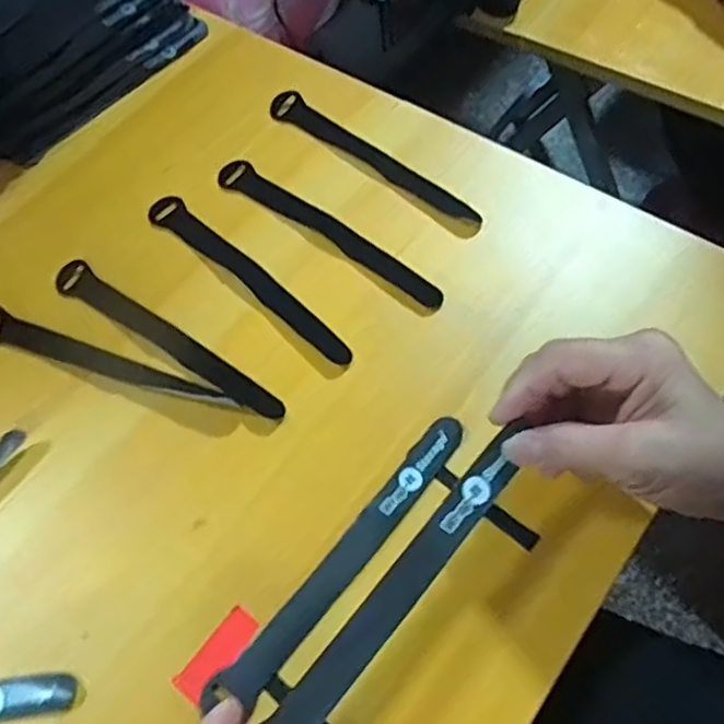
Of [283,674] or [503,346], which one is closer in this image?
[283,674]

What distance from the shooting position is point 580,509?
355mm

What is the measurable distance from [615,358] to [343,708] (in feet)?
0.693

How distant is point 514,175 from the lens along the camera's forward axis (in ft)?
1.559

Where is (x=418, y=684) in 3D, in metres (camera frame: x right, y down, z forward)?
(0.028, 0.160, 0.335)

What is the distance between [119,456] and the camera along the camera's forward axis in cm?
40.6

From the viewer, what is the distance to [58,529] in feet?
1.288

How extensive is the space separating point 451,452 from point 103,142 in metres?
0.368

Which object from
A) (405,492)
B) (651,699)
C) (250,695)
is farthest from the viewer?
(651,699)

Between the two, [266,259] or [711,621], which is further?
[711,621]

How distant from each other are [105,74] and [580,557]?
0.520m

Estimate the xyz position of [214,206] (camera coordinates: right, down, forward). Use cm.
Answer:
(-10.7, -11.3, 49.1)

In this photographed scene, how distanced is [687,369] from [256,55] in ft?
1.441

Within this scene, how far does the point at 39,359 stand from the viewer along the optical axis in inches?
17.49

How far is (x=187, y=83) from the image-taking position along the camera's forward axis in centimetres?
55.4

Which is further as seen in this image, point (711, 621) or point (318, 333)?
point (711, 621)

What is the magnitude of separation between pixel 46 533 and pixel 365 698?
205mm

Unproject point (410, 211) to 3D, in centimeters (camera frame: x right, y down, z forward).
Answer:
(3.4, -10.5, 47.1)

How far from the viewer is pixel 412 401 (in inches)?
16.11

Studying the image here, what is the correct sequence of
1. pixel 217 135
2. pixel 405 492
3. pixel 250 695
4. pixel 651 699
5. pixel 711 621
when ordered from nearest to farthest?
pixel 250 695
pixel 405 492
pixel 651 699
pixel 217 135
pixel 711 621

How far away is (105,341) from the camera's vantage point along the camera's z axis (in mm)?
444

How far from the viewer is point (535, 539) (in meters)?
0.360

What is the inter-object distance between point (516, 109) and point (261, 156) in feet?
2.834
